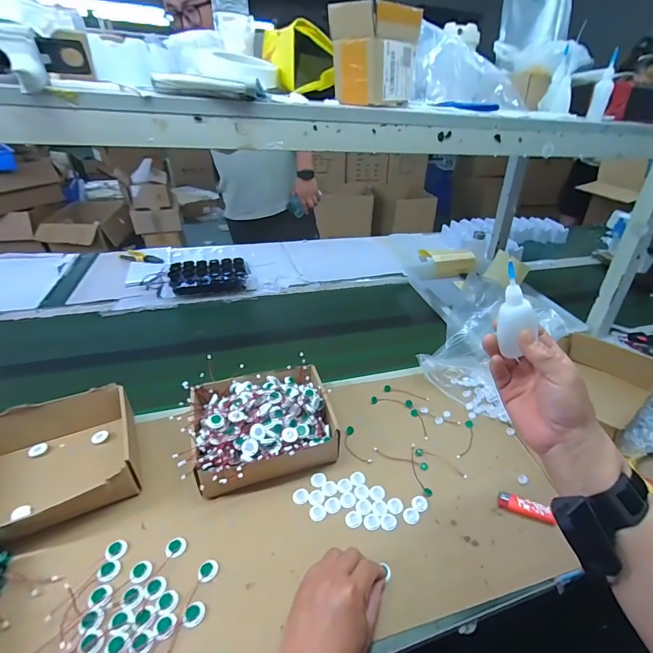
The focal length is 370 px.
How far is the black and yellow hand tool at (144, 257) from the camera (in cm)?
119.8
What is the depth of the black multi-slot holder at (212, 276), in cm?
105.8
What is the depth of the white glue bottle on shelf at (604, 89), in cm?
67.8
